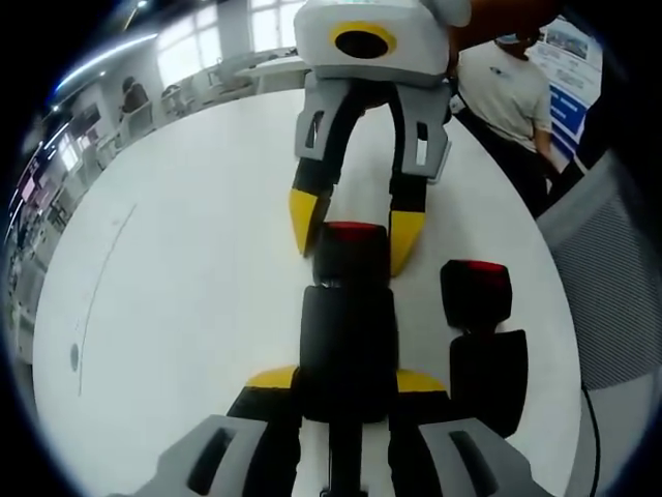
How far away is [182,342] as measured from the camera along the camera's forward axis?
122mm

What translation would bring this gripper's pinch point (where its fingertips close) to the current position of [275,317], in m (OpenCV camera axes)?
(-0.046, -0.025, 0.022)

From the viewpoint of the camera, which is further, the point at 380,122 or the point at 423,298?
the point at 380,122

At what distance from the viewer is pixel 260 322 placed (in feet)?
0.444

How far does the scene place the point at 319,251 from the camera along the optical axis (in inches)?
5.49

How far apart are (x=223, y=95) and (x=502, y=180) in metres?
2.999

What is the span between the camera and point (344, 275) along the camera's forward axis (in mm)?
133

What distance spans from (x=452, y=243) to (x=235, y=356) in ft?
0.629

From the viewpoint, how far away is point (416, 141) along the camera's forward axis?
4.38 inches

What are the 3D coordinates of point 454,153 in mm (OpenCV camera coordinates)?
(170, -168, 265)

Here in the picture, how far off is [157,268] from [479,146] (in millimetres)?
502

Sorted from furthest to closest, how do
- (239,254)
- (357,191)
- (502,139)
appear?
(502,139), (357,191), (239,254)

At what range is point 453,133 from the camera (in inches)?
12.38

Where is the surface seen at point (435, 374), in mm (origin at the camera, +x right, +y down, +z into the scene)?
(62, 70, 120)

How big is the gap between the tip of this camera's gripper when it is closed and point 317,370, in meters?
0.028

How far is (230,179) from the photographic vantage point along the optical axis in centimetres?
21.2

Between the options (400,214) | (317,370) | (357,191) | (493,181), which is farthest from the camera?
(493,181)

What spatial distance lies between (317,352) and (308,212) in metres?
0.091

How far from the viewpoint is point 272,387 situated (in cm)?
8.3

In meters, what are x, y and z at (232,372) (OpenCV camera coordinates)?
(-0.069, 0.068, 0.116)

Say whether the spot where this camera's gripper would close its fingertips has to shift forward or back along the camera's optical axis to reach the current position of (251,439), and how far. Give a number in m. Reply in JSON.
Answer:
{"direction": "back", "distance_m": 0.067}

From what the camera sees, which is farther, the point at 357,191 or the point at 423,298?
the point at 357,191

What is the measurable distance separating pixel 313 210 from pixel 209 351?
0.121m

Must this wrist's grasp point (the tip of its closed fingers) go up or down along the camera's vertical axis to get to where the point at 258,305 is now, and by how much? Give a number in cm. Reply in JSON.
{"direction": "up", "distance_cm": 3.1}

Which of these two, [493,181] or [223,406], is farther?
[493,181]

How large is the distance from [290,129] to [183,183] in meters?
0.172

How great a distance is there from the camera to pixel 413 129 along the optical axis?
0.354ft
